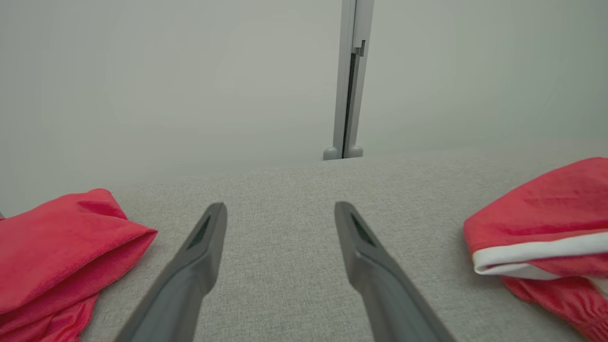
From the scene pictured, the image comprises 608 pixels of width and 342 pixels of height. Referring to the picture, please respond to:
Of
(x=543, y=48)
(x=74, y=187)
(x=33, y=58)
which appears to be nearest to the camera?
(x=33, y=58)

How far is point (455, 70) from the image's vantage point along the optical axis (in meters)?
0.729

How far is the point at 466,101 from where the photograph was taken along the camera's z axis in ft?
2.558

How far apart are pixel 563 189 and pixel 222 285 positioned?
1.005 ft

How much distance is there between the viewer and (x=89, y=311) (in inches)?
7.30

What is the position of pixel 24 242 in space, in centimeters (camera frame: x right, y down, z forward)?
(-21.4, 5.4, 18.6)

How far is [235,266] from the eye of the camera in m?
0.234

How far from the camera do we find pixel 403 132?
791mm

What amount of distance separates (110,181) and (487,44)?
3.377 ft

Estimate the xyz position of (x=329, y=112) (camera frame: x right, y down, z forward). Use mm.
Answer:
(67, -149, 726)

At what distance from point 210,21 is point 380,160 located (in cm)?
45.5

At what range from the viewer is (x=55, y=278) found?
16.9 centimetres

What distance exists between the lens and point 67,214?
210 millimetres

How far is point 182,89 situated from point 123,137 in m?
0.196

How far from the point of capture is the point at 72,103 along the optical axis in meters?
0.587

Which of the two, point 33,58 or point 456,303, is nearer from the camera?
point 456,303

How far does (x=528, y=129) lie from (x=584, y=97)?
0.185 m

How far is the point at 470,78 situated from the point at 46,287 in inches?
35.49

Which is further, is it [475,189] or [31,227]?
[475,189]

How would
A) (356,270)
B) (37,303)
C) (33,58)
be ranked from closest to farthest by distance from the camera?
1. (356,270)
2. (37,303)
3. (33,58)

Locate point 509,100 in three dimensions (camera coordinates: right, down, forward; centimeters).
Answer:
(58.0, -19.8, 80.1)

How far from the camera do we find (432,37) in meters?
0.680

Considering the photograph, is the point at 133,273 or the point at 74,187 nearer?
the point at 133,273
